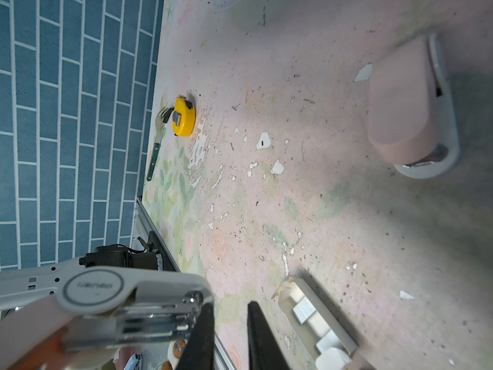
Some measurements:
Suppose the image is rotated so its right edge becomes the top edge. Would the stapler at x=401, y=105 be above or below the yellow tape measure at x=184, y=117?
above
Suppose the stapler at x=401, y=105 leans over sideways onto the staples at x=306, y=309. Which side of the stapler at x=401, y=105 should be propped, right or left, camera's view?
left
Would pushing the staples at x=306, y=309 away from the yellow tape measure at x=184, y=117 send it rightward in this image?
yes
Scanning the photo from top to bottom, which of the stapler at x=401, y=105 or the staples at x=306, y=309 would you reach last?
the staples
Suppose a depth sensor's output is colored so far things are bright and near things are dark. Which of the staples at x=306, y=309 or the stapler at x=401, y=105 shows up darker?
the stapler
